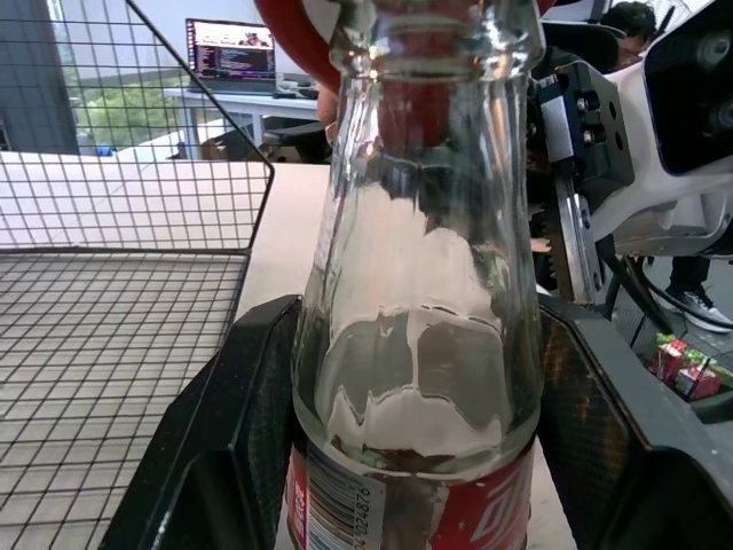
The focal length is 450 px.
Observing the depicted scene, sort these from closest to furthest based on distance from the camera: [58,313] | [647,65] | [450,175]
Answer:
[450,175], [647,65], [58,313]

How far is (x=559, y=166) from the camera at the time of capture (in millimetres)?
133

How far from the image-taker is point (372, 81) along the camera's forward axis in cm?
6.9

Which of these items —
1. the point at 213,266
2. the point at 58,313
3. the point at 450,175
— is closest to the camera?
the point at 450,175

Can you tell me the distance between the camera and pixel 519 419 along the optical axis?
7.2cm

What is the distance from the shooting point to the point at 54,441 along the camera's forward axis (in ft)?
0.647

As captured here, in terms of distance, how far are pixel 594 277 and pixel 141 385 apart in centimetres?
21.6

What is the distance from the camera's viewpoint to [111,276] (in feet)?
1.075

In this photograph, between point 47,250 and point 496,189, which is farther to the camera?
point 47,250

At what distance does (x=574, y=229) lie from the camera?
133mm

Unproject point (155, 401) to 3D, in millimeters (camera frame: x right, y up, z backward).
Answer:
(-105, -63, -222)

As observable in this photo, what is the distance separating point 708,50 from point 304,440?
6.05 inches

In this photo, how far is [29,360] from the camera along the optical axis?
0.242 meters

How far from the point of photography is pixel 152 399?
223 mm

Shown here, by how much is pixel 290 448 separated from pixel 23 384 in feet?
0.723

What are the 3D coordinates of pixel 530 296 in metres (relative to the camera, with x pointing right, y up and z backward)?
(0.026, -0.003, -0.072)

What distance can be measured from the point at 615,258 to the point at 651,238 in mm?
40

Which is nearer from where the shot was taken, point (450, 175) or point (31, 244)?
point (450, 175)

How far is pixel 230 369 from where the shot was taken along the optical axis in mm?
69

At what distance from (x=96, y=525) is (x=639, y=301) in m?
0.248

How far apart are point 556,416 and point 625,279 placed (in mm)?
158

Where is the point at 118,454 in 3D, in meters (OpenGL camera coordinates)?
(-0.108, -0.078, -0.193)

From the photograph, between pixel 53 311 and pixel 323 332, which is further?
pixel 53 311
